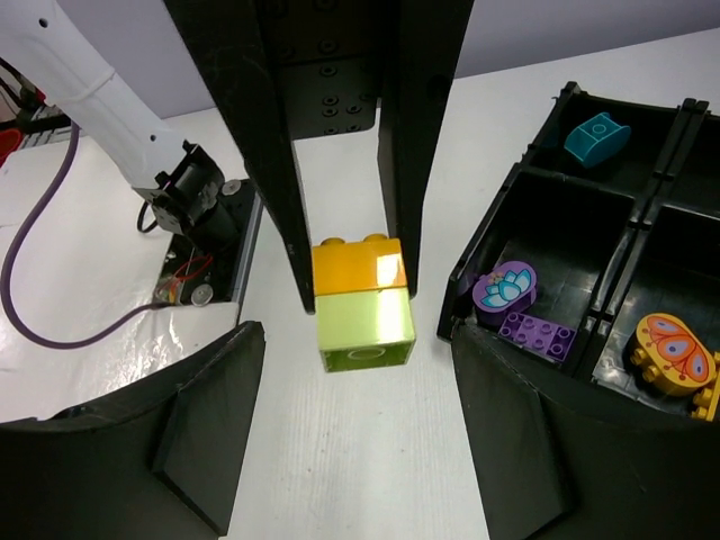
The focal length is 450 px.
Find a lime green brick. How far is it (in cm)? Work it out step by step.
Position in the image: (366, 331)
Edge pixels: (317, 335), (412, 324)
Span in pixels = √((412 - 317)² + (335 - 324)²) = 96 px
Actual span ≈ 3.1 cm
Distance = focal length · actual span / span in pixels = 450 · 3.1 / 96 = 14.5 cm
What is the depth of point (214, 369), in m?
0.10
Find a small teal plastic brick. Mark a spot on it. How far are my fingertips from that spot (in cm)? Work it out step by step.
Where the fingertips would meet: pixel (356, 330), depth ≈ 14.9 cm
Small teal plastic brick: pixel (599, 137), depth ≈ 47.3 cm
Ahead = object depth - fingertip depth = 47.3 - 14.9 = 32.4 cm
Right of the fingertips ≈ 26.2 cm
Down from the fingertips ≈ -16.1 cm
Distance = √(ahead² + right² + down²) = √(32.4² + 26.2² + (-16.1)²) = 44.7 cm
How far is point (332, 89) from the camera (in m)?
0.17
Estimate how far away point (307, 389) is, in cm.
45.3
